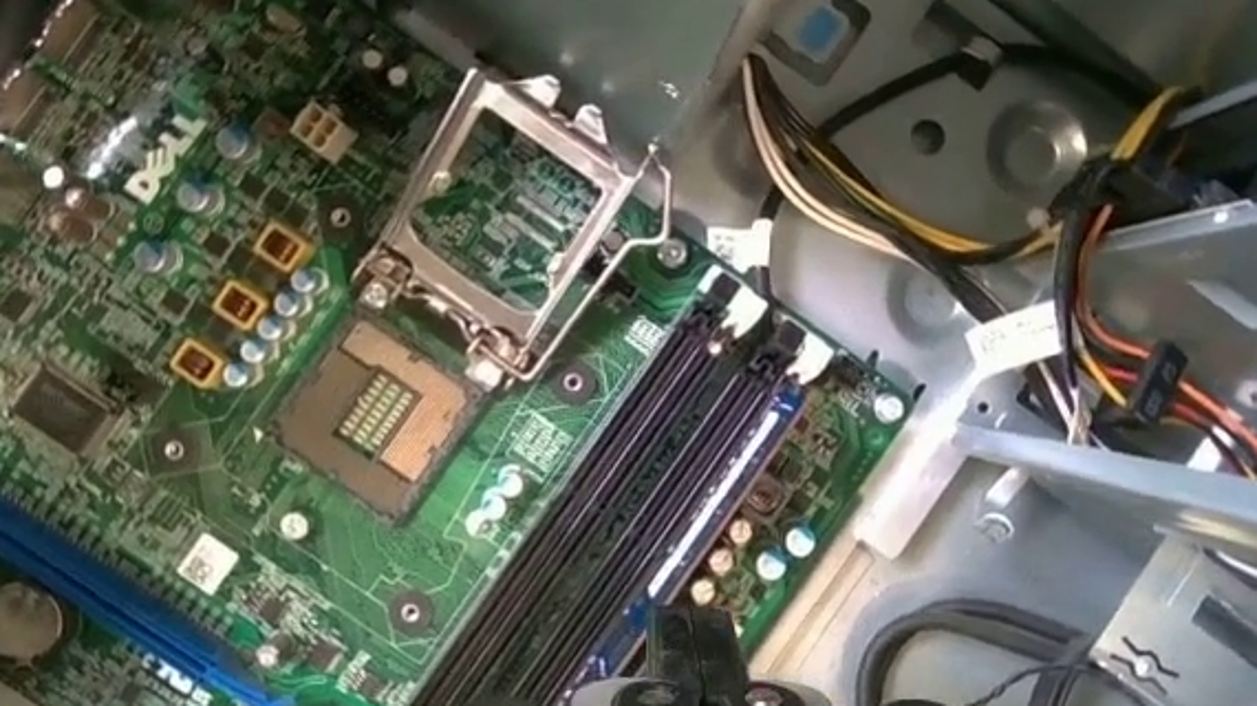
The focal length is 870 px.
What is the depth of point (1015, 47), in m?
0.244
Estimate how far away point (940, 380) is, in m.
0.249
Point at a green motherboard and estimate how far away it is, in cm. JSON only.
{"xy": [155, 338], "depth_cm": 22.7}
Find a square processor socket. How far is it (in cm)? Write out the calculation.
Pixel: (375, 420)
Endpoints: (314, 372), (440, 461)
Size in pixels = √((440 - 314)² + (461 - 372)²) = 154 px
True size ≈ 4.0 cm
Depth = focal length · true size / size in pixels = 870 · 4.0 / 154 = 22.6 cm
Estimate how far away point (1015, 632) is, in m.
0.241
